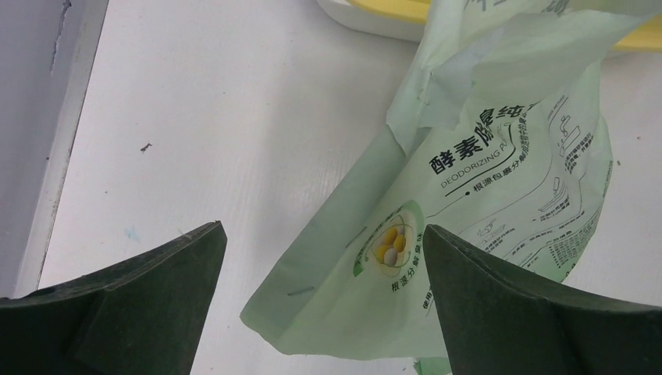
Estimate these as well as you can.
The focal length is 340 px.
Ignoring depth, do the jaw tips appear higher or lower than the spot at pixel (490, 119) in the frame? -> Lower
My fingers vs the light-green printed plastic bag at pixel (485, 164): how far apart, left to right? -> Right by 3.1 inches
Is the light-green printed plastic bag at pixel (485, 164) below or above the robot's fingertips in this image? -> Above
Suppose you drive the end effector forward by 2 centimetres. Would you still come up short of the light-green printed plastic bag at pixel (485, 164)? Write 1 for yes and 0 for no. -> 1
